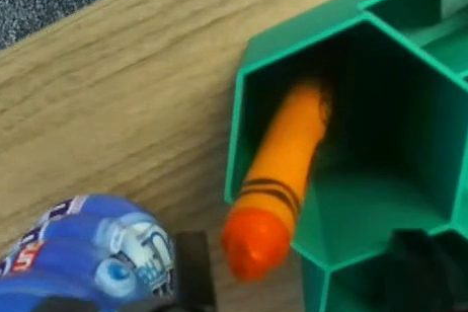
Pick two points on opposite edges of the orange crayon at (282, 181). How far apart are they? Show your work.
Physical span ≈ 1.4 cm
Edge pixels: (247, 171), (306, 189)
Apparent span = √((306 - 247)² + (189 - 171)²) = 62 px
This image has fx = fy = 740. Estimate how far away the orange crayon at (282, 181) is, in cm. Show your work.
Depth = focal length · physical span / apparent span = 740 · 1.4 / 62 = 16.7 cm
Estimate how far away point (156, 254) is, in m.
0.246
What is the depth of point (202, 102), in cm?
26.1
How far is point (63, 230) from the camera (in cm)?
23.3
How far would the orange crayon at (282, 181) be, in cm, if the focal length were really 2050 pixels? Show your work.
Depth = focal length · physical span / apparent span = 2050 · 1.4 / 62 = 46.3 cm
